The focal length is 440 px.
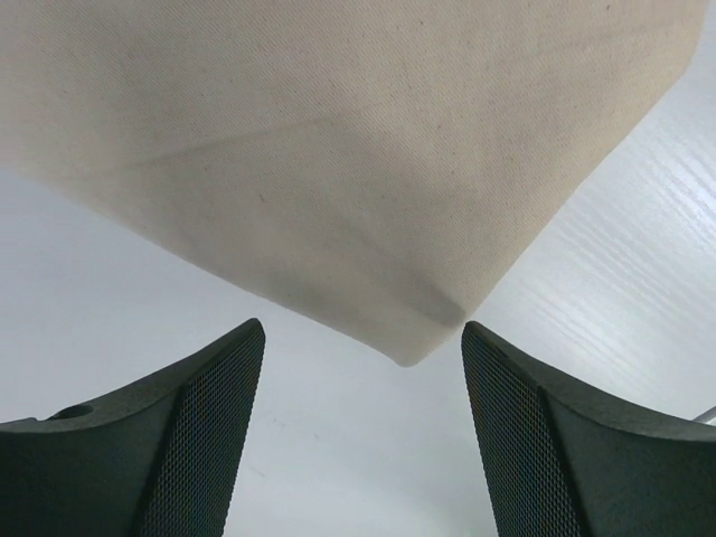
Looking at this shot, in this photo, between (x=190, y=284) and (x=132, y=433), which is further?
(x=190, y=284)

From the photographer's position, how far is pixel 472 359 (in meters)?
0.135

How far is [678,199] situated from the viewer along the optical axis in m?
0.196

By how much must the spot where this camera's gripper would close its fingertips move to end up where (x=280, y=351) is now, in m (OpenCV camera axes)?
(-0.044, 0.022, 0.080)

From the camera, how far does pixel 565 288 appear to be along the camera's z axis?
219 millimetres

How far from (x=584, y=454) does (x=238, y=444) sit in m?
0.091

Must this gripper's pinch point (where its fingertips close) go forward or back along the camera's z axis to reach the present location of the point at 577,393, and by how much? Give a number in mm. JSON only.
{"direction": "back", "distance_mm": 63}

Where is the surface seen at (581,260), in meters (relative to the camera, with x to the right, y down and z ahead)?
(0.105, -0.006, 0.211)

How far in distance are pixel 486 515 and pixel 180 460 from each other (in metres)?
0.313

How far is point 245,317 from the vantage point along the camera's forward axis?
216mm

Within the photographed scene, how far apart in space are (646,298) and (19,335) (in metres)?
0.320

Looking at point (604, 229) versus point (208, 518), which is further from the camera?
point (604, 229)

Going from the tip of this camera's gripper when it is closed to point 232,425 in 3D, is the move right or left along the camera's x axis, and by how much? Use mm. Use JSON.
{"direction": "left", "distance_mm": 34}

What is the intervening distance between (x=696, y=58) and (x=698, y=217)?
7.4 cm

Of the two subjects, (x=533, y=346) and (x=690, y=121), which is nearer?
(x=690, y=121)

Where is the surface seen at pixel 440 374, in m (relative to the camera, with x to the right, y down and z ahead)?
(0.042, 0.058, 0.246)

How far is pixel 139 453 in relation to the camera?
68 millimetres

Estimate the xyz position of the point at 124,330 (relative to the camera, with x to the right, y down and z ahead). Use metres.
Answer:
(-0.121, 0.029, 0.217)

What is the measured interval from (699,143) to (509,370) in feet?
0.512

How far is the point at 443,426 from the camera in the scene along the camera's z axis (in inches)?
10.63

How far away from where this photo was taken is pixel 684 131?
18.0 centimetres

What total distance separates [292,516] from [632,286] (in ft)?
0.886

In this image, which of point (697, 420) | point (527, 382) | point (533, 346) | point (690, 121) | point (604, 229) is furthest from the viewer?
point (697, 420)

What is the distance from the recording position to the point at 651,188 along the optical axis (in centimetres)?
19.3

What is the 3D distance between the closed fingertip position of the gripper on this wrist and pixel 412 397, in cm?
12.1

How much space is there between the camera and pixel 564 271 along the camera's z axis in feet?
0.701

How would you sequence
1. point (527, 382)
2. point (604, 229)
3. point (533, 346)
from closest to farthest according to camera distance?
point (527, 382)
point (604, 229)
point (533, 346)
